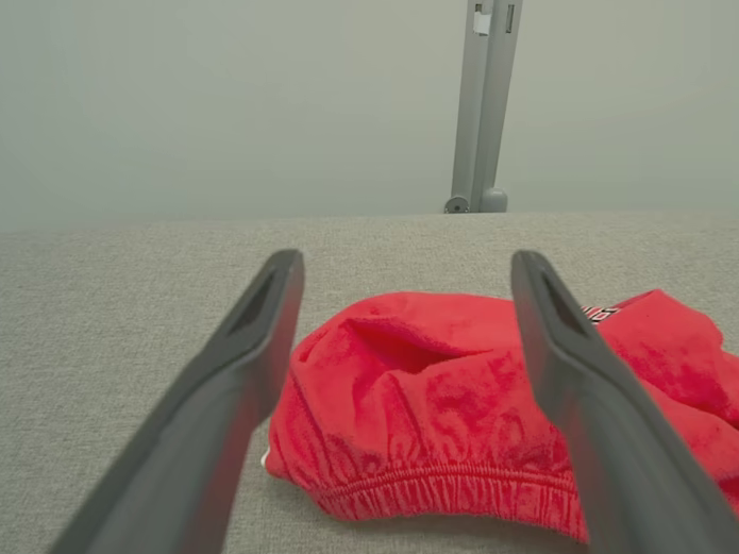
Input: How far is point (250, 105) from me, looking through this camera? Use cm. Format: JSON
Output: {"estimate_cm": 66.3}
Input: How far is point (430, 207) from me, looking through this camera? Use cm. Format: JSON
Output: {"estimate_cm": 76.7}
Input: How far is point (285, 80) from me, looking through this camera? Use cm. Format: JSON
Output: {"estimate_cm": 64.7}
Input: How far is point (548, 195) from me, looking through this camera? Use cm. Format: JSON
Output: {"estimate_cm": 78.7}
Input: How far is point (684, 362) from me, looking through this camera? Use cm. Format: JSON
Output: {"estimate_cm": 22.0}
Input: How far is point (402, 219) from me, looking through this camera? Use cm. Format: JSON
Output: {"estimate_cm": 44.1}
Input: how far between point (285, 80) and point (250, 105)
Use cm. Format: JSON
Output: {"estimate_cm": 5.7}
